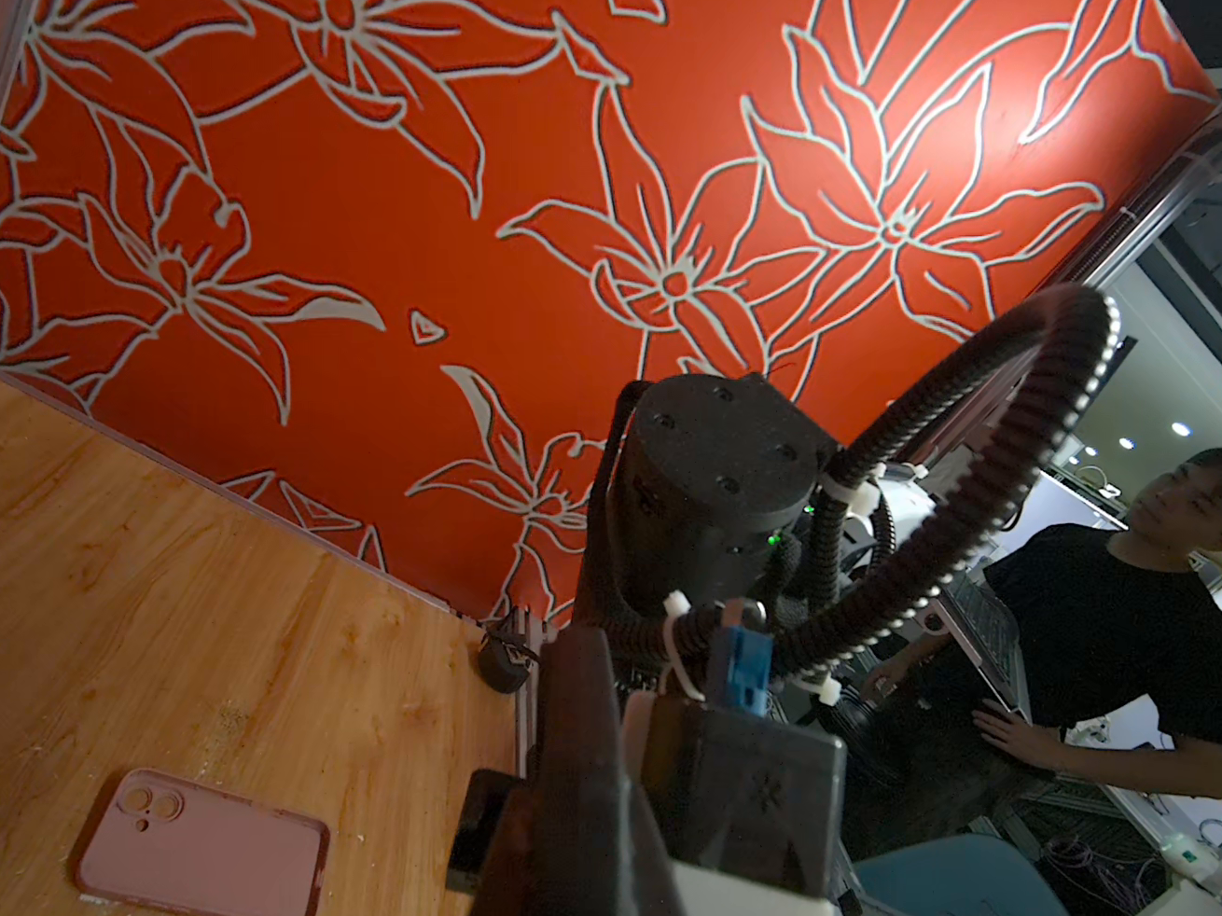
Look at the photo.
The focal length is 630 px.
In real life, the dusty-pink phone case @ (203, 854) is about 154 millimeters long.
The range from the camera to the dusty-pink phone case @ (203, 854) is 421 millimeters.
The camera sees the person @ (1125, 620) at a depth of 1277 millimeters.
